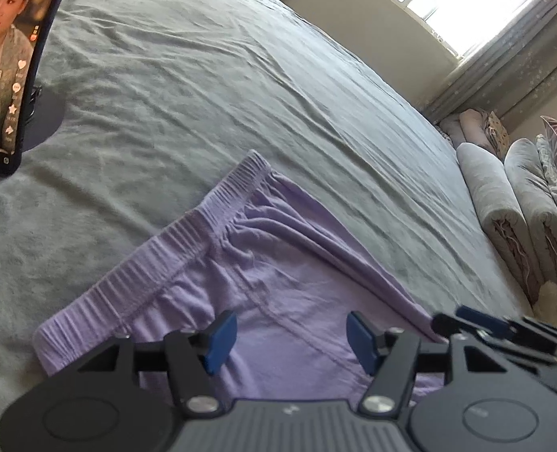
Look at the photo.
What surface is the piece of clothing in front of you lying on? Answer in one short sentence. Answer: It is lying on a bed covered with a grey sheet.
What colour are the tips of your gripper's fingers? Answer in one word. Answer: Blue
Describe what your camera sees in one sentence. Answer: A crumpled purple garment with a ribbed edge lies on a bed with a grey sheet, with a dark gripper with blue-tipped fingers in the foreground and pillows towards the far right.
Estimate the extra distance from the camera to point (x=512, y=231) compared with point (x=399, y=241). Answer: roughly 12.7 in
